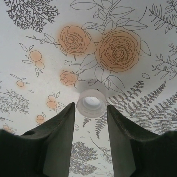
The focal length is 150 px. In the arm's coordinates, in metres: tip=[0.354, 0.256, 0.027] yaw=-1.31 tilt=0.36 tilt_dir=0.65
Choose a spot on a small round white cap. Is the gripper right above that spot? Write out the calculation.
Small round white cap: pixel (91, 102)
Going straight down, the gripper lands at: (91, 104)
Error right in the picture ≈ 0.000 m
Error up in the picture ≈ 0.001 m
Picture right, in the arm's axes = (cos(yaw), sin(yaw)) = (cos(-1.31), sin(-1.31)) = (0.258, -0.966)
Picture up, in the arm's axes = (-sin(yaw), cos(yaw)) = (0.966, 0.258)
Move = error right · picture right + error up · picture up = 0.000 · (0.258, -0.966) + 0.001 · (0.966, 0.258) = (0.001, 0.000) m
New position = tip + move = (0.354, 0.256) + (0.001, 0.000) = (0.355, 0.256) m
Distance to move = √(0.001² + 0.000²) = 0.001 m
Lined up (within 0.02 m)? 0.001 < 0.02, so yes
